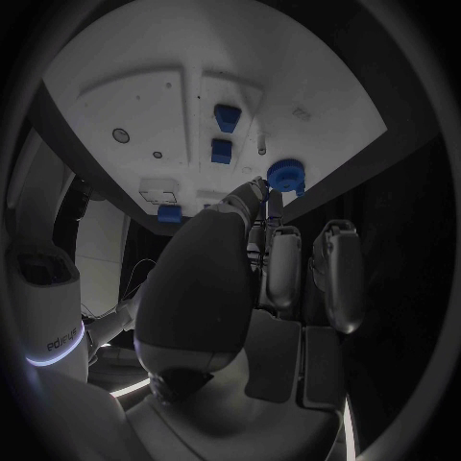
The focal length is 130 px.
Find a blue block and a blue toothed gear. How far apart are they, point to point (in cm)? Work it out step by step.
Blue block: at (228, 117), depth ≈ 9.5 cm
Blue toothed gear: at (283, 175), depth ≈ 17.7 cm
Offset in the image plane ≈ 8.0 cm
Depth offset = 17.7 − 9.5 = 8.2 cm
Distance = √(offset in the image plane² + depth offset²) = √(8.0² + 8.2²) = 11.5 cm
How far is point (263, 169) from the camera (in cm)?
19.0
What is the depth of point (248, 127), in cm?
11.6
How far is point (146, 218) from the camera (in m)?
0.435
